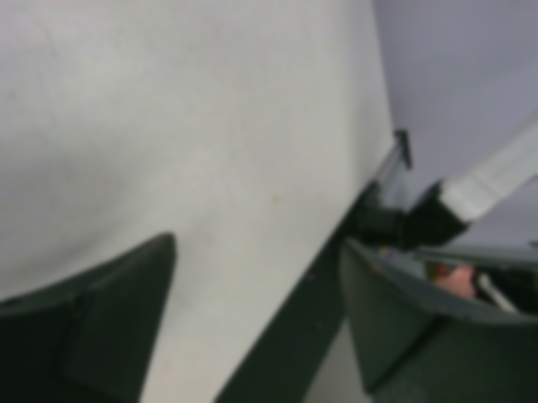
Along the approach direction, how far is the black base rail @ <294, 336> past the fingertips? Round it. roughly 4 centimeters
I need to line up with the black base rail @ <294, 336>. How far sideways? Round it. 4 centimeters to the right
